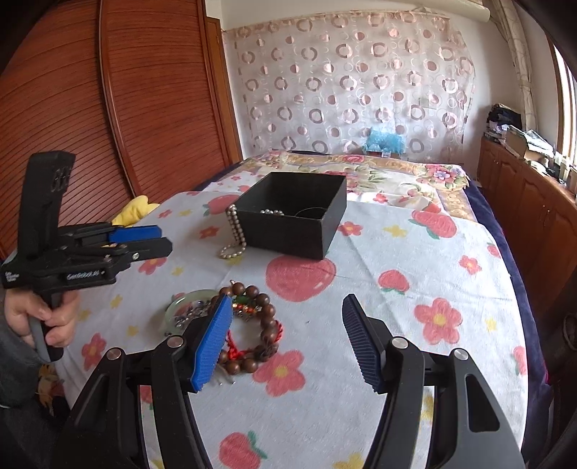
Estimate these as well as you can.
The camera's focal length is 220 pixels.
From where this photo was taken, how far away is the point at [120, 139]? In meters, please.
Its depth is about 0.666 meters.
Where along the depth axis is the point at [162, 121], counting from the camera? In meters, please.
That's 0.855 meters.
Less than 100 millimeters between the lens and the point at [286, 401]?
No.
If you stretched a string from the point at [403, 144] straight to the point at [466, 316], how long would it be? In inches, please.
Approximately 76.9 inches.
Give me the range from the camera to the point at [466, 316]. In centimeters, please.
Its depth is about 16.0 centimeters.
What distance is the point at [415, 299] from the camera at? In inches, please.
Around 7.6 inches.
